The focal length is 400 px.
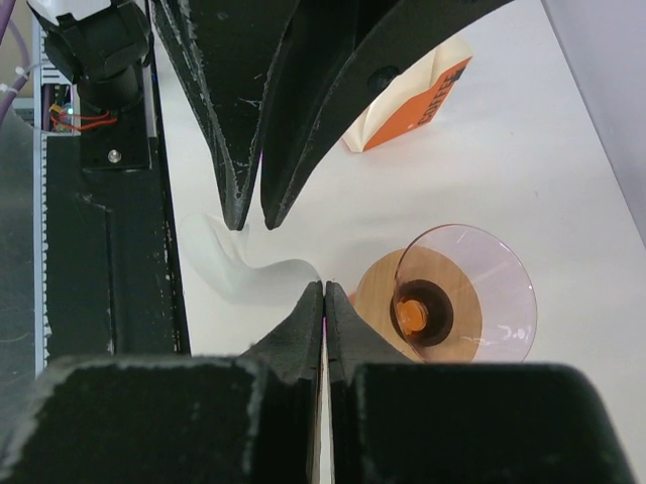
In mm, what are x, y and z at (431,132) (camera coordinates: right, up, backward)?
(155, 167, -587)

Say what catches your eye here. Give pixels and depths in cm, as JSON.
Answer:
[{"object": "coffee filter", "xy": [242, 267], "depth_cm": 46.0}, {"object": "dripper", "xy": [505, 292], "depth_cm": 31.6}]

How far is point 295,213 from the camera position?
49.7 centimetres

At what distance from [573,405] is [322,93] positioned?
88 mm

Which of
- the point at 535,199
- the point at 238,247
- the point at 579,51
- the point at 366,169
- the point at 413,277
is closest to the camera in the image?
the point at 413,277

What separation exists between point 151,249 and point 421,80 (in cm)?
39.2

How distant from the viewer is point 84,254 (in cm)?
41.9

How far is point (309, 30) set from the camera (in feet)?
0.316

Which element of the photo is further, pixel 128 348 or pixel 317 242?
pixel 317 242

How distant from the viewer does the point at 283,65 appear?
0.110 meters

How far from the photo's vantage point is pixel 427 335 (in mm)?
351

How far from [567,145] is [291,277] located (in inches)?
20.54

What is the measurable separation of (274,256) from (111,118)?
0.251m

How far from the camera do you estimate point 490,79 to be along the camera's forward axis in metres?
0.653

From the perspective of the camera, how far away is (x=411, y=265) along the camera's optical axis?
0.352 meters

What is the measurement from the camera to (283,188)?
0.135 meters

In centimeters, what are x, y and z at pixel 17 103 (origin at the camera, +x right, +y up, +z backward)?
(-35.8, 16.3, -45.1)

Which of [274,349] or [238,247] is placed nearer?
[274,349]
